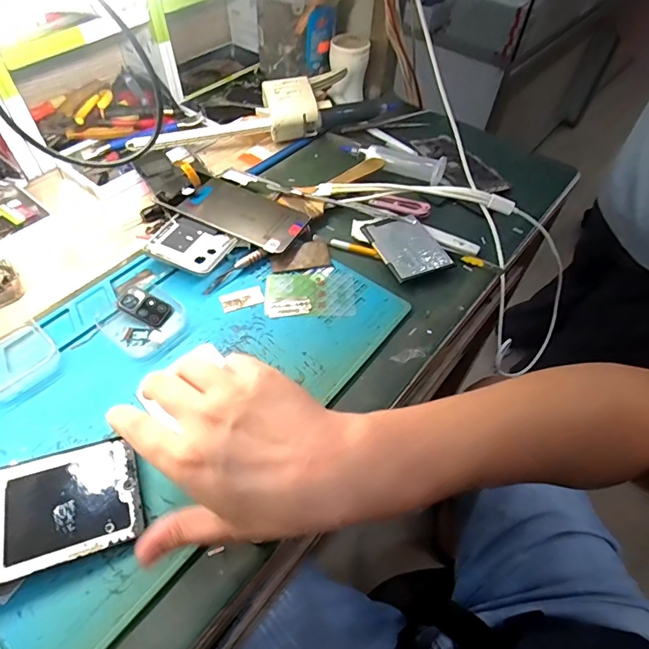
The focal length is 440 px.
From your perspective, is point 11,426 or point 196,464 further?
point 11,426

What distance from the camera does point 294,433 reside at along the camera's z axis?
0.753ft

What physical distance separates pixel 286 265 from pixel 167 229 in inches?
4.94

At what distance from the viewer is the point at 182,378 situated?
0.271 meters

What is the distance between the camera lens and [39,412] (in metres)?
0.347

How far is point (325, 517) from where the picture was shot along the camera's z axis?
218mm

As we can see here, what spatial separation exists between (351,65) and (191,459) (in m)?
0.579

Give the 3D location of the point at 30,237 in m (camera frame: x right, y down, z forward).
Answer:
(-0.311, -0.091, 0.466)

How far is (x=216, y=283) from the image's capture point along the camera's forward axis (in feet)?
1.424

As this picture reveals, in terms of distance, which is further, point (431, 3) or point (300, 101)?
point (431, 3)

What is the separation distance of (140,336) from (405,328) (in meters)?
0.236

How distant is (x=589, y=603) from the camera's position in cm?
45.6

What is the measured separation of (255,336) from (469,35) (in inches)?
46.29

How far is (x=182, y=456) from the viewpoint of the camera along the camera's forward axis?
0.229 metres

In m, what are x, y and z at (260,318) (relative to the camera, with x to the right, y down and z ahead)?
(-0.059, -0.006, 0.408)

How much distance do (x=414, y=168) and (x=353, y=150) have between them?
0.276 ft

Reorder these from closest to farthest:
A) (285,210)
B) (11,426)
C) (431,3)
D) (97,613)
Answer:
(97,613) < (11,426) < (285,210) < (431,3)

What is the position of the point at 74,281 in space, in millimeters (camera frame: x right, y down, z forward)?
(-253, -43, 447)

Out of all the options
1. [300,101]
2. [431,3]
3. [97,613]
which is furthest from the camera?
[431,3]

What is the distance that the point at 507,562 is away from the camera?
50.3 centimetres

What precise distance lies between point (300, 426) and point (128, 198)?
0.405m

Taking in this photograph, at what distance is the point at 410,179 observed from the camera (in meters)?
0.540

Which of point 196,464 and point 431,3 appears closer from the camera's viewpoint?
point 196,464
